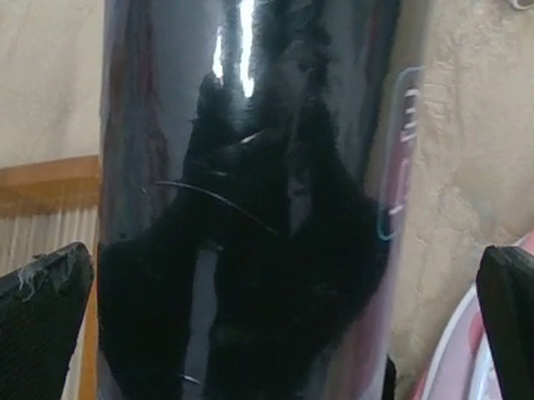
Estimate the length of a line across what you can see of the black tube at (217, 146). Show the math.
Actual size ≈ 5.5 cm
Edges: (103, 144), (410, 152)
Size in pixels = √((410 − 103)² + (152 − 144)²) = 307 px
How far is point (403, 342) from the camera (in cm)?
25.9
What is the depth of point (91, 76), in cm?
35.1
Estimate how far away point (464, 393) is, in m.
0.225
